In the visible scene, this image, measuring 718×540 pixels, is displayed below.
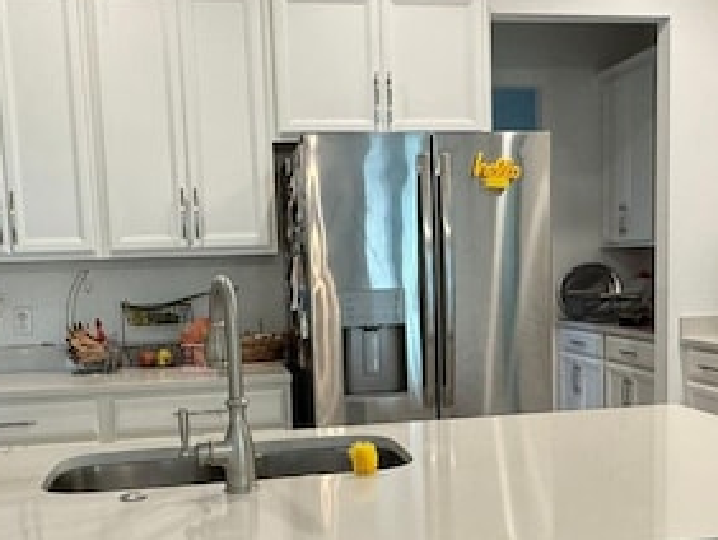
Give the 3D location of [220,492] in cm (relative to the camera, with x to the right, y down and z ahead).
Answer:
(-25, 40, 154)

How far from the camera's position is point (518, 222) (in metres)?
3.41

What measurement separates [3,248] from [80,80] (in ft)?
2.33

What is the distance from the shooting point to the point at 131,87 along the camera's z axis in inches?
138

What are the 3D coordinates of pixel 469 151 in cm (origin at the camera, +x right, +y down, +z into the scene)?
(42, -44, 338)

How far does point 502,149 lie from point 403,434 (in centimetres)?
169

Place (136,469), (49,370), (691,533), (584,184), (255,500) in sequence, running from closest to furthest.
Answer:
(691,533) → (255,500) → (136,469) → (49,370) → (584,184)

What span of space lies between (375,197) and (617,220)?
7.89 ft

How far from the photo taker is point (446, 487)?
1.49m

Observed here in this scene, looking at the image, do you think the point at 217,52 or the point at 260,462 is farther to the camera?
the point at 217,52

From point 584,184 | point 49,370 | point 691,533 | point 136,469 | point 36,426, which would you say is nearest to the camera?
point 691,533

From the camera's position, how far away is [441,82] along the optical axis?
371 cm

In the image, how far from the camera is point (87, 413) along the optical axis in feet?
10.6

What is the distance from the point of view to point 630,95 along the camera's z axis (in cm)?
505

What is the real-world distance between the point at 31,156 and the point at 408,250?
1.50m

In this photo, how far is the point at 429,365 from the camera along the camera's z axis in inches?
131

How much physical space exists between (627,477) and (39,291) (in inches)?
117

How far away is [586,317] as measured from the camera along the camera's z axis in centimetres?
535

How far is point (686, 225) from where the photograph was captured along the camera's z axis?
13.6 ft

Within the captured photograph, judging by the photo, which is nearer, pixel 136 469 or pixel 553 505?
pixel 553 505

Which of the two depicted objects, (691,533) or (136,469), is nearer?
(691,533)

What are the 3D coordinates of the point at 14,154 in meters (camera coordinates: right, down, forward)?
(-1.32, -0.43, 3.44)

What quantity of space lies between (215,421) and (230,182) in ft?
3.17
